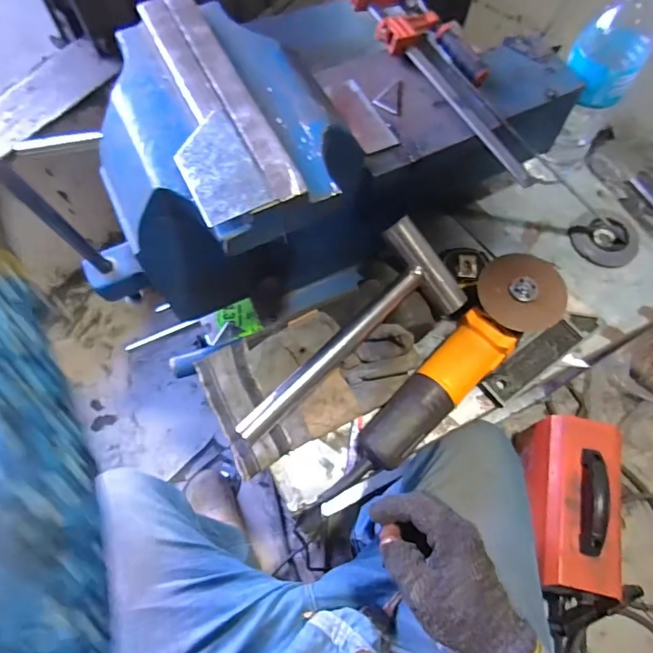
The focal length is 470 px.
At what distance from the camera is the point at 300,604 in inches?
19.36

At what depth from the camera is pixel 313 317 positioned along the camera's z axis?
545mm

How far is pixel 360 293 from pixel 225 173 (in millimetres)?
235

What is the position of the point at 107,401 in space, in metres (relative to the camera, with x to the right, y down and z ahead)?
(-0.515, 0.179, 1.100)

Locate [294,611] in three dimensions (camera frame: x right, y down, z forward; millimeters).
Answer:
(-34, 307, 486)

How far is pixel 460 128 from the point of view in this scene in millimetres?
482

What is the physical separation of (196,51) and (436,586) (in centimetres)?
48.2

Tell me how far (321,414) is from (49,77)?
96.5 centimetres

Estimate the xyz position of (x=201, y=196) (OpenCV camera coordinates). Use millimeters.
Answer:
(-91, -93, 350)

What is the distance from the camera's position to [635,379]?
1.16 meters

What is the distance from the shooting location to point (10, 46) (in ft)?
4.15

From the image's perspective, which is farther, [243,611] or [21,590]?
[243,611]

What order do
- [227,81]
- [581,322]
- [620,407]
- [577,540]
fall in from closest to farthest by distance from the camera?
[227,81], [581,322], [577,540], [620,407]

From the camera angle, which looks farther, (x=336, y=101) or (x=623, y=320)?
(x=623, y=320)

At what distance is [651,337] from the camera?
115.0cm

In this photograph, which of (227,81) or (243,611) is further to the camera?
(243,611)

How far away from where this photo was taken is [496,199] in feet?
2.29

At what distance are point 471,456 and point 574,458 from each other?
41.4 centimetres

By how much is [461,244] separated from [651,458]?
2.599ft

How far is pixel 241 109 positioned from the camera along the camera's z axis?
0.39m

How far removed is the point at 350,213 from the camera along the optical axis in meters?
0.52

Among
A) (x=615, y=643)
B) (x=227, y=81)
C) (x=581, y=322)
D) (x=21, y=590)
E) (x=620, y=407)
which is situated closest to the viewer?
(x=21, y=590)

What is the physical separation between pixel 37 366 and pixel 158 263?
0.18 m
